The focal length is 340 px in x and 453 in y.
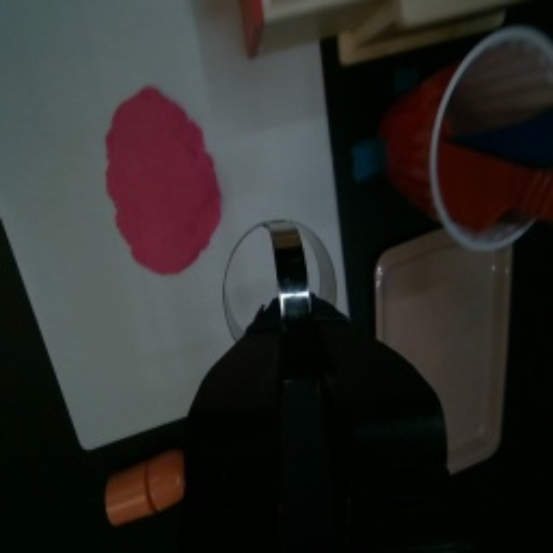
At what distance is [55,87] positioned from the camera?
0.853 ft

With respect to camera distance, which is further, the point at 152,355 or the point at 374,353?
the point at 152,355

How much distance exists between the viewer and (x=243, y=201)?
0.299m

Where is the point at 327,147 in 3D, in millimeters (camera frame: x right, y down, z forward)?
(47, -87, 302)

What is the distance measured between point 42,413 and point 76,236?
132mm

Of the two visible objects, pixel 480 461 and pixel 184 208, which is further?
pixel 480 461

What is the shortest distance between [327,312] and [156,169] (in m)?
0.215

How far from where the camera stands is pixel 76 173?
10.77 inches

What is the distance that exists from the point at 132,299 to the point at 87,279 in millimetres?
39

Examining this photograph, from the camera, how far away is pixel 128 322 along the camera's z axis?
30.3cm

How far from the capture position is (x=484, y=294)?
0.364 metres

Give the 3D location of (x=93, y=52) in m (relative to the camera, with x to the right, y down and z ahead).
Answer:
(-0.140, -0.130, 0.260)

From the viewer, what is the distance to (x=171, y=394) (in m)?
0.323

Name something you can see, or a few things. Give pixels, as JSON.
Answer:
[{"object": "round metal cutter", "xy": [277, 268]}]

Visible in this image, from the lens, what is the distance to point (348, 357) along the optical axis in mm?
90

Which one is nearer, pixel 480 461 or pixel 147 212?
pixel 147 212

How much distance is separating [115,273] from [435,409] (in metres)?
0.281

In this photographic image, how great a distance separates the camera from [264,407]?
74mm
